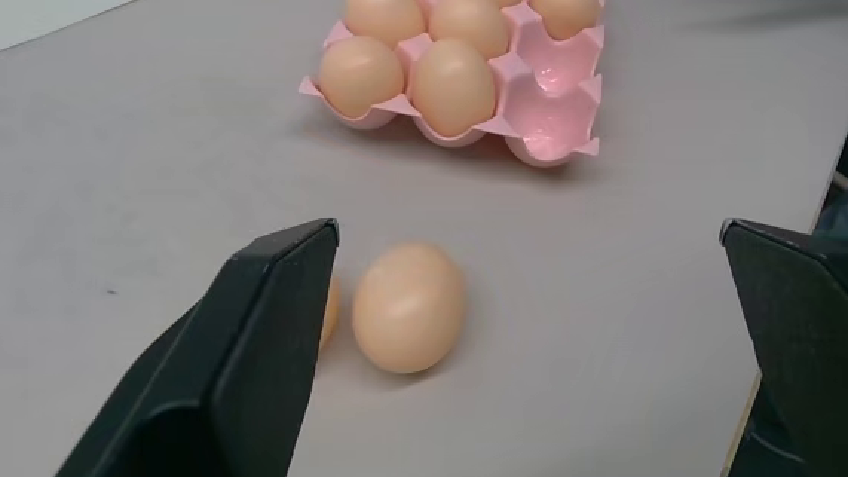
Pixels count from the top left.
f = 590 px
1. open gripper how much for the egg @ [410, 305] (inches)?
1.4 inches
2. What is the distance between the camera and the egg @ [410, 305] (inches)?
7.2 inches
